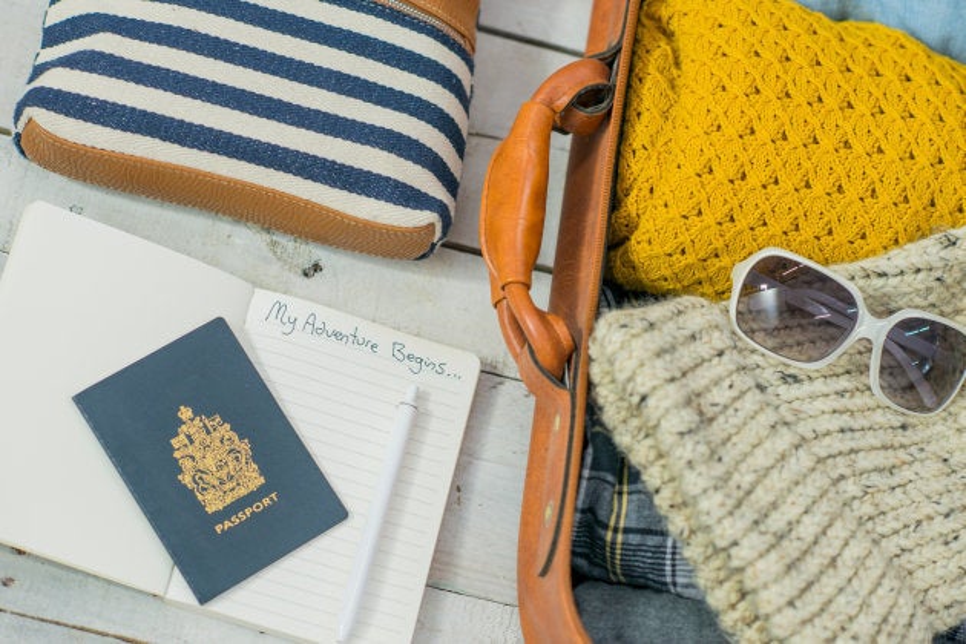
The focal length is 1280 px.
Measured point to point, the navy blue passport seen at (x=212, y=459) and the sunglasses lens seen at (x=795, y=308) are 31.0 centimeters apart.
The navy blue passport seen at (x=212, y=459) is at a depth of 67.8 centimeters.
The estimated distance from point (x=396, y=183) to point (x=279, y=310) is 9.6 centimeters.
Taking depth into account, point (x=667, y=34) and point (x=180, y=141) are 26.5 centimeters apart.
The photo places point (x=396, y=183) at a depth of 68.5 centimeters.
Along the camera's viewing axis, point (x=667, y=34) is 69.2 centimeters out.
